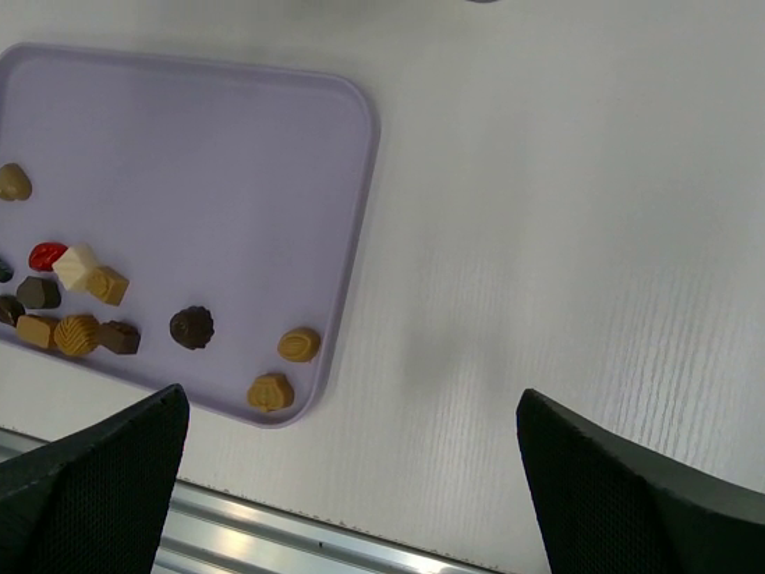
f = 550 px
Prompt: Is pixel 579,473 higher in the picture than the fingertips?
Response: No.

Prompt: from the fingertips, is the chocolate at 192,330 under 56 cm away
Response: Yes.

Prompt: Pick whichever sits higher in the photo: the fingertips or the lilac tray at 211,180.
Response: The lilac tray at 211,180.

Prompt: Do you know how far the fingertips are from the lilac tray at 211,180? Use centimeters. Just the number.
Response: 26.1

